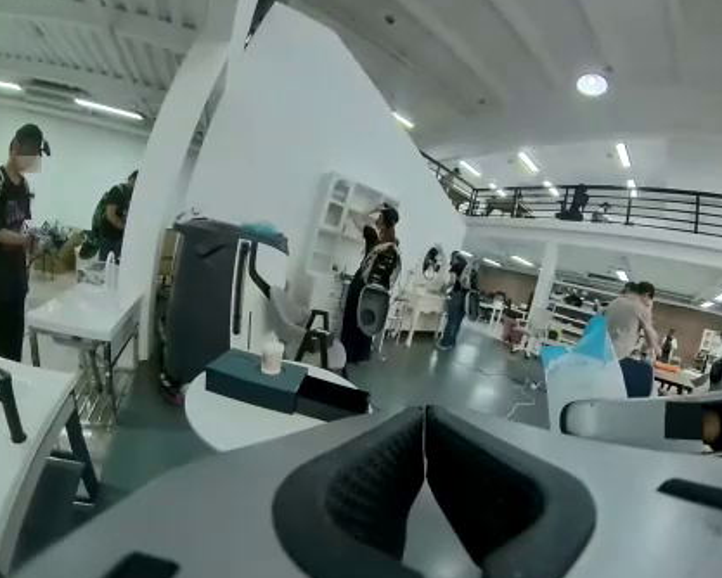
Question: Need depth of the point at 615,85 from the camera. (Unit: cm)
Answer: 303.7 cm.

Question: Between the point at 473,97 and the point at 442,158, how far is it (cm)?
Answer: 252.8 cm.

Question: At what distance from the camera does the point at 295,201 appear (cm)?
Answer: 291.6 cm.

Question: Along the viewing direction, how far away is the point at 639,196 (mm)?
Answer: 3317 mm.

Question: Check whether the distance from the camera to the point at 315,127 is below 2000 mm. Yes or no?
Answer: No.

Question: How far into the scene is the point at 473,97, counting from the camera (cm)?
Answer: 588.7 cm.

